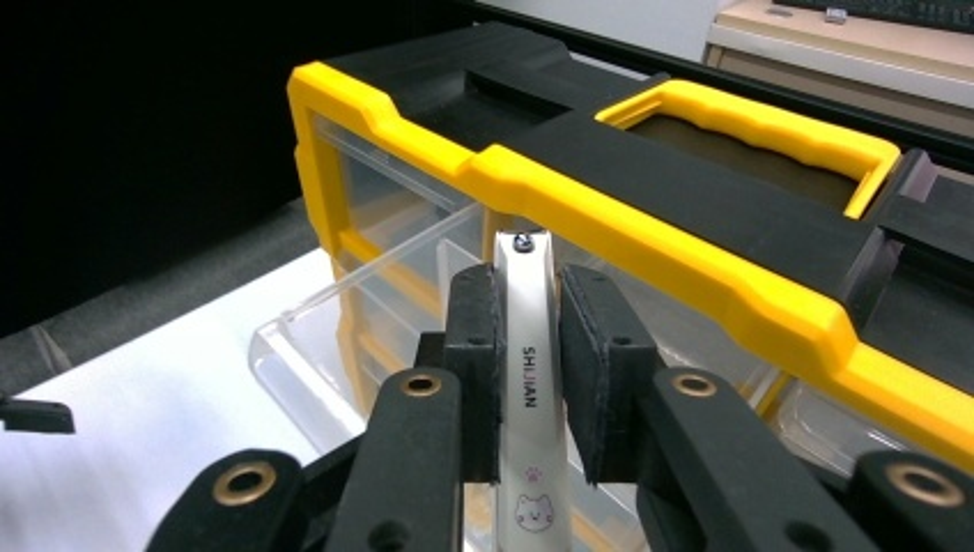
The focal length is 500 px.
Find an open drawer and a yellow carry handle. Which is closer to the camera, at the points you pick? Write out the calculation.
Open drawer: pixel (345, 300), depth ≈ 17.0 cm
Yellow carry handle: pixel (745, 127), depth ≈ 24.1 cm
Depths: 17.0 < 24.1
Closer: open drawer
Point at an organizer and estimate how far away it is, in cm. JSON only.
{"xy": [642, 217], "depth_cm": 16.3}
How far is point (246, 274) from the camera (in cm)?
153.0
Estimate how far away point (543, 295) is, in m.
0.094
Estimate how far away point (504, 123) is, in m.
0.232
